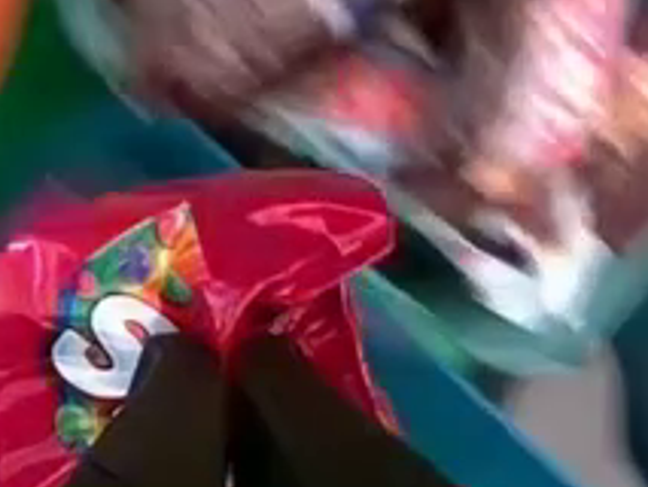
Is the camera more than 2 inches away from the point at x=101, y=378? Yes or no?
Yes

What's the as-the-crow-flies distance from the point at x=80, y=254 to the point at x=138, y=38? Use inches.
Around 3.9 inches

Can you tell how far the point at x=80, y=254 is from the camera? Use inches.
Around 4.2 inches

